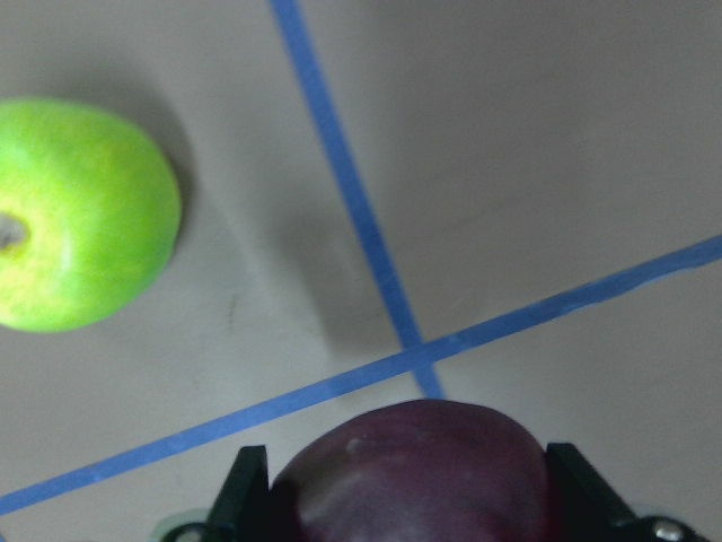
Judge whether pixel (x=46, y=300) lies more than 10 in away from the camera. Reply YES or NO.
NO
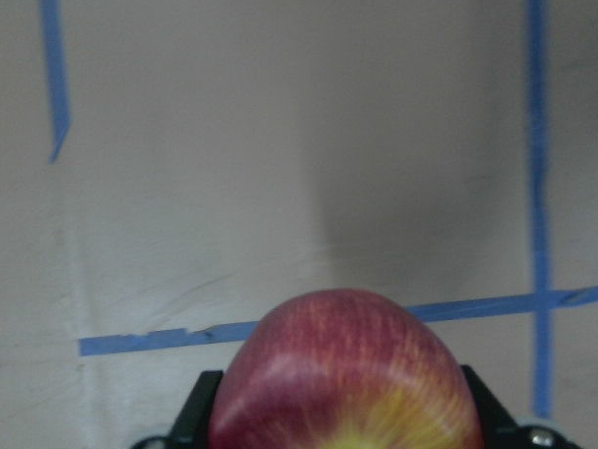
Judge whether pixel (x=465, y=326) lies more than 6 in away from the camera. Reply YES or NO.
YES
